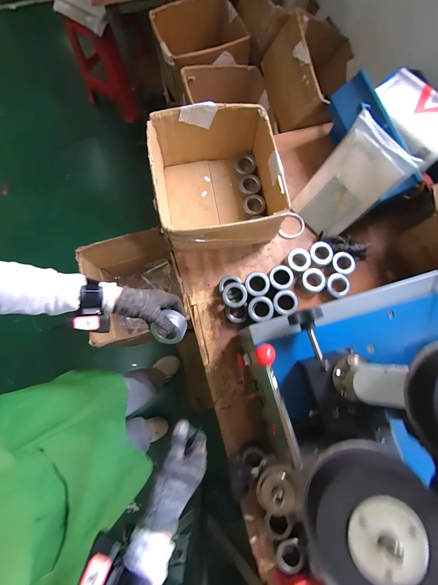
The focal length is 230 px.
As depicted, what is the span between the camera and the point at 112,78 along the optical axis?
4.425 feet

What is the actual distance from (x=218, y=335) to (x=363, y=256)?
503mm

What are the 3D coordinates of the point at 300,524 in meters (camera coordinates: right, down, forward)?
(0.169, 0.479, 0.485)

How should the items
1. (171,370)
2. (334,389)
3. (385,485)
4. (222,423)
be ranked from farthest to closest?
(171,370), (222,423), (334,389), (385,485)

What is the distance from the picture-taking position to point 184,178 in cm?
74.5

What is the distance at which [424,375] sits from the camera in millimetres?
276

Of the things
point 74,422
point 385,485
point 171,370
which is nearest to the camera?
point 385,485

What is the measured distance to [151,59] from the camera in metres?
1.160

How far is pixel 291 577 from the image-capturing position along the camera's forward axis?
53.3 cm

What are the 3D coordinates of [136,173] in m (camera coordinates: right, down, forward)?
(-0.609, -0.885, 1.739)

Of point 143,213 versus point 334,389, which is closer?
point 334,389

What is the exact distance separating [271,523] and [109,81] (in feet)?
6.897

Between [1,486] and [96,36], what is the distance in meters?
1.735

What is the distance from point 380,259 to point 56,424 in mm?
954

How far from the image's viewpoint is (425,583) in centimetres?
21.3

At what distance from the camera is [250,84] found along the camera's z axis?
92.7 centimetres

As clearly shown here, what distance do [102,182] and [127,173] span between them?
0.209m

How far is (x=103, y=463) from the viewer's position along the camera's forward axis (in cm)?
55.9

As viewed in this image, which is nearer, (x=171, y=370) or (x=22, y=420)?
(x=22, y=420)

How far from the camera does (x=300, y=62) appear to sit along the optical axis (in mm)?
758

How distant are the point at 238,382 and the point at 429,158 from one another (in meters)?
0.740

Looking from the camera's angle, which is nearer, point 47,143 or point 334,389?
point 334,389

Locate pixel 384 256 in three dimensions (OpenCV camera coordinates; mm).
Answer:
(538, -117, 763)
